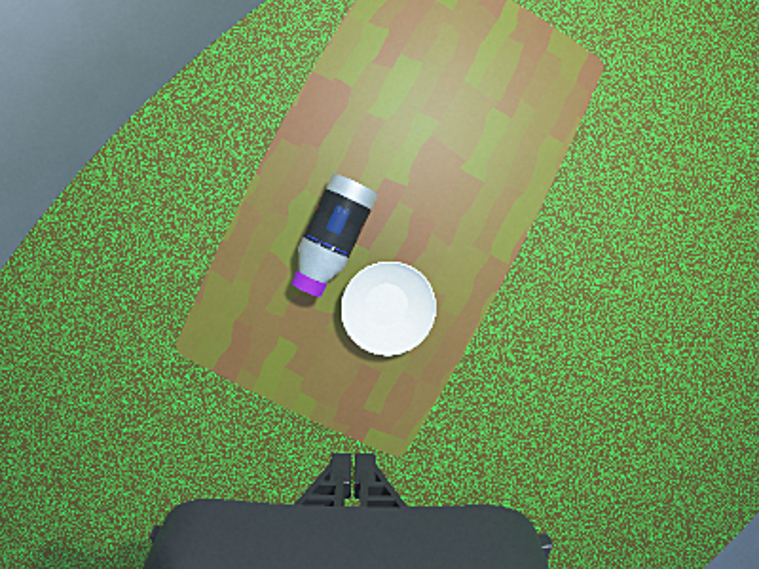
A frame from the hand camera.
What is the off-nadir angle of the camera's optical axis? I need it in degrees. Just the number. 9
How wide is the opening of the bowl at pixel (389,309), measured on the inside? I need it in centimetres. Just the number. 8
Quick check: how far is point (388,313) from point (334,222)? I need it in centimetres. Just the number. 11
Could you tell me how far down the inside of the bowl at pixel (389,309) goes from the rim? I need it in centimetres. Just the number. 2
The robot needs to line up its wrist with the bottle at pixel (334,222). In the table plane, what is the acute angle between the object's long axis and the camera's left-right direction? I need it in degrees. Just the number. 64
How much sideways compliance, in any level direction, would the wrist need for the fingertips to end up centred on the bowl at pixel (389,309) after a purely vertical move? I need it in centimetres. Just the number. 4
